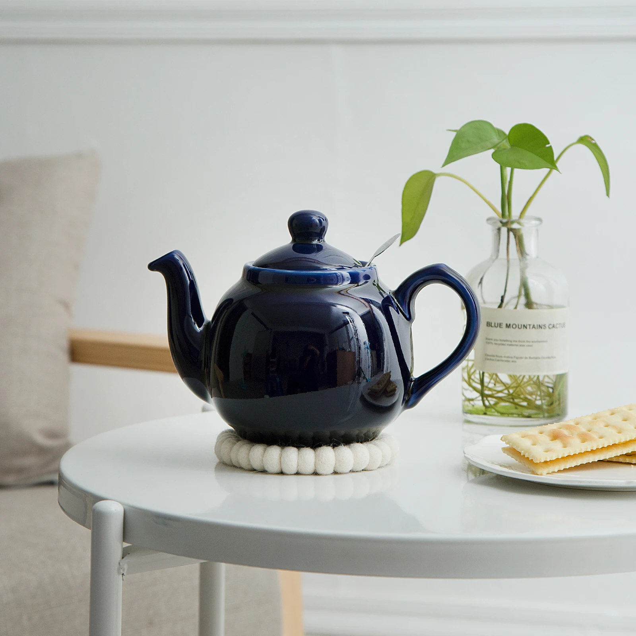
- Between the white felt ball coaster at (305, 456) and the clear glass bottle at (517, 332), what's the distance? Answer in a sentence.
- The direct distance between the white felt ball coaster at (305, 456) and the clear glass bottle at (517, 332) works out to 26.5 cm.
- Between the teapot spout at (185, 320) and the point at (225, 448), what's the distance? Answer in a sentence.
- The direct distance between the teapot spout at (185, 320) and the point at (225, 448) works out to 10.3 cm.
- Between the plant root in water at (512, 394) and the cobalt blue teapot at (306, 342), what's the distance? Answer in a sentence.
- The direct distance between the plant root in water at (512, 394) and the cobalt blue teapot at (306, 342) works out to 30.0 cm.
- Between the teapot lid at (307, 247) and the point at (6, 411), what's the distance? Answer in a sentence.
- The direct distance between the teapot lid at (307, 247) and the point at (6, 411) works out to 56.6 cm.
